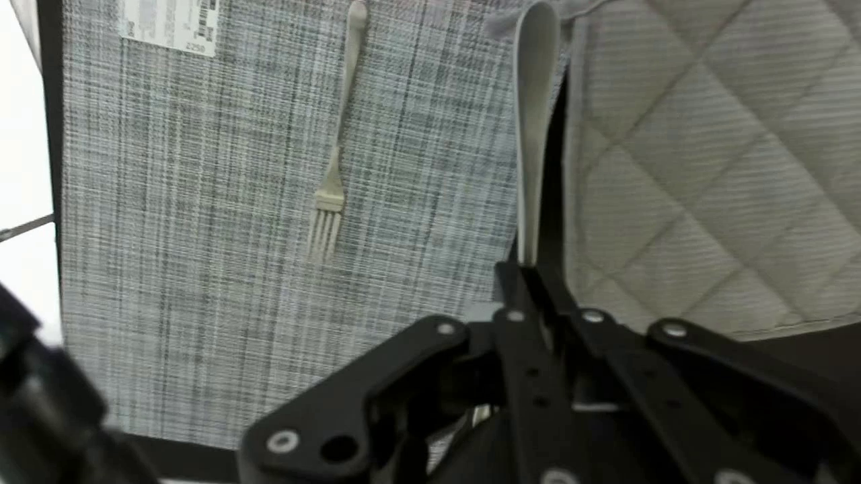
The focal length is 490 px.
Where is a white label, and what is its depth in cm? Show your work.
Location: (175, 24)
Edges: (119, 28), (216, 28)
Apparent size = 216 - 119 = 97 px
True size ≈ 6.2 cm
Distance from the camera = focal length × true size / apparent size = 490 × 6.2 / 97 = 31.3 cm
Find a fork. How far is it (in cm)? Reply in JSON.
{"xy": [324, 227], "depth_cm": 37.1}
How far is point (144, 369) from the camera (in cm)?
40.6
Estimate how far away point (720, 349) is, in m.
0.112
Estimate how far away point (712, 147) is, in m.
0.244
